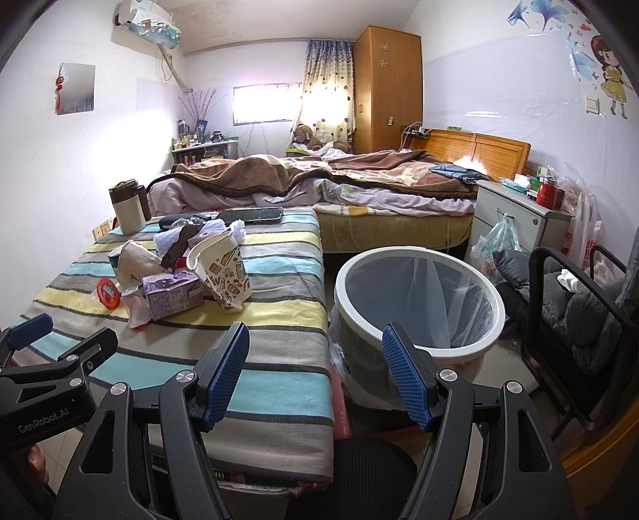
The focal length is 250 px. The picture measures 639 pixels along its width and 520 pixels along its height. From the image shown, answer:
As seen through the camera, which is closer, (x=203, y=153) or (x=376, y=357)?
(x=376, y=357)

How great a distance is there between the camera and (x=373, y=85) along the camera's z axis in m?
1.831

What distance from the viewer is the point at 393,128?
2.041m

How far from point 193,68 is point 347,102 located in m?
2.042

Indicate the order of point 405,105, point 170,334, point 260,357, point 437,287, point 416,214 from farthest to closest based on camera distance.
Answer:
point 405,105 > point 416,214 > point 437,287 > point 170,334 > point 260,357

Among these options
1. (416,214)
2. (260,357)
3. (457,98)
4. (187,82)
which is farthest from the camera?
(187,82)

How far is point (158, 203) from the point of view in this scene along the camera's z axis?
0.837m

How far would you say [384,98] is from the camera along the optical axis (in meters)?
1.899

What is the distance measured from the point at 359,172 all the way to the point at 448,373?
5.218 ft

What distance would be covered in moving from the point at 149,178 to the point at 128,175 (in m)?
0.371

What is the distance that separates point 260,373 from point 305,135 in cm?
290.4

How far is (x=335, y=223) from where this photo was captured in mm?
951

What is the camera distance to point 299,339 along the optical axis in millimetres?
238

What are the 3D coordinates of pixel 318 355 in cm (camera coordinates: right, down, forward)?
(0.6, 8.5, 22.3)

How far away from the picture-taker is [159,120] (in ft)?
6.167

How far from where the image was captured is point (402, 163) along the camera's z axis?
5.170 feet

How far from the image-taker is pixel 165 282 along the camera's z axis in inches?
10.15

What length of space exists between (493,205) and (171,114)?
3.085m

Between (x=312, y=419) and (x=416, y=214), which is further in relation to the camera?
(x=416, y=214)

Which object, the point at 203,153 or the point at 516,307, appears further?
the point at 203,153

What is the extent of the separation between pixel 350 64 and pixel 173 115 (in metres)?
2.182

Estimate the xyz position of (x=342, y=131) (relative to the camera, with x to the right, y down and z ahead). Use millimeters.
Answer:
(370, -1635, 2674)

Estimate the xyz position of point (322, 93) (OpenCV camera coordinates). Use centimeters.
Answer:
(12.5, -207.0, 243.9)
